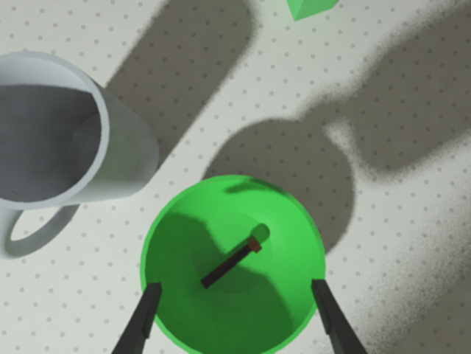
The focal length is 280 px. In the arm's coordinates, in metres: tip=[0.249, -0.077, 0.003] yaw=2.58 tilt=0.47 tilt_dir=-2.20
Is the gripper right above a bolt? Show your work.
Bolt: pixel (232, 262)
Going straight down, the gripper lands at: (233, 257)
Offset right in the image ~ -0.001 m
Offset up in the image ~ -0.003 m
Image right, in the arm's axes = (cos(yaw), sin(yaw)) = (cos(2.58), sin(2.58)) = (-0.846, 0.533)
Image up, in the arm's axes = (-sin(yaw), cos(yaw)) = (-0.533, -0.846)
Move = offset right * image right + offset up * image up = -0.001 * (-0.846, 0.533) + (-0.003) * (-0.533, -0.846) = (0.002, 0.002) m
New position = tip + move = (0.249, -0.077) + (0.002, 0.002) = (0.251, -0.075) m
Distance to move = sqrt(0.002**2 + 0.002**2) = 0.003 m
Lined up (within 0.02 m)? 0.003 < 0.02, so yes
